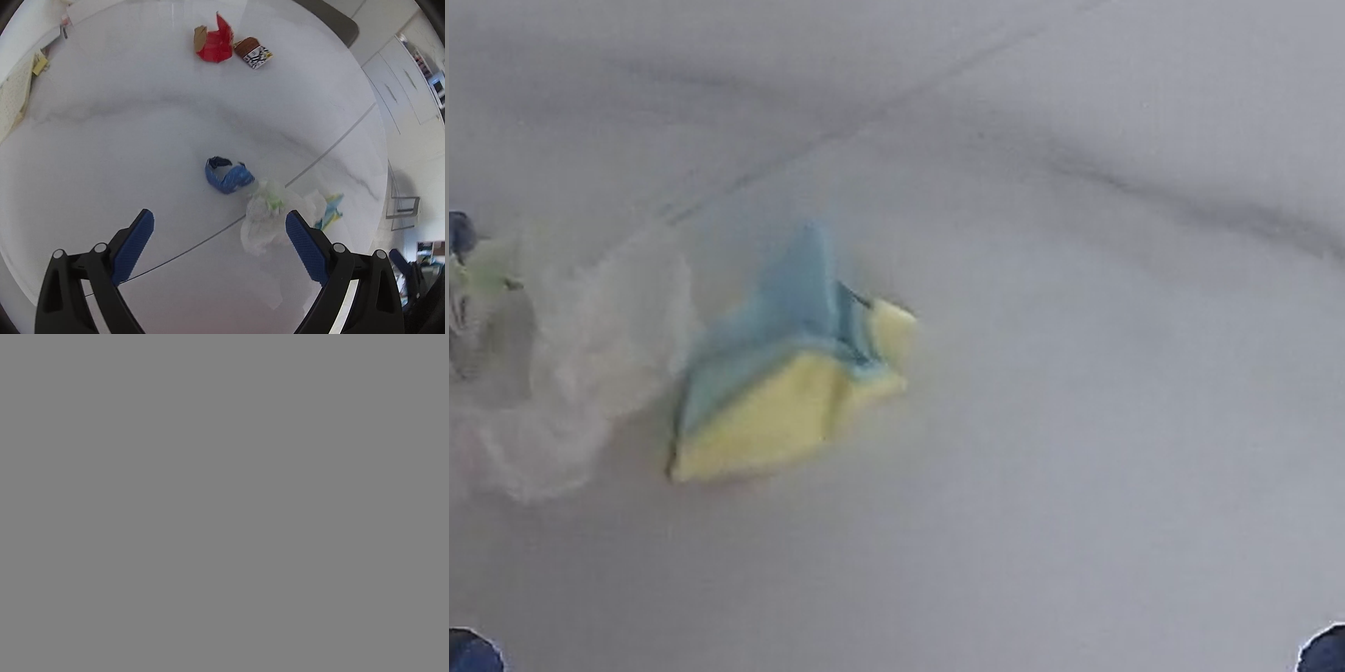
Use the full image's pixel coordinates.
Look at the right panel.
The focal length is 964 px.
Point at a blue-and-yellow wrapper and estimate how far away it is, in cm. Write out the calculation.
Pixel: (790, 366)
Edges: (684, 483), (865, 296)
Size in pixels = sqrt((865 - 684)**2 + (483 - 296)**2) = 260 px
Actual size ~ 5.9 cm
Distance = focal length * actual size / size in pixels = 964 * 5.9 / 260 = 21.9 cm
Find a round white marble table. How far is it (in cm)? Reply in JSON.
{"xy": [1135, 1], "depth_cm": 26.8}
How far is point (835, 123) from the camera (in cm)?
26.7
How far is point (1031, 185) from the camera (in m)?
0.25
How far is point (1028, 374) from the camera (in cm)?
22.5
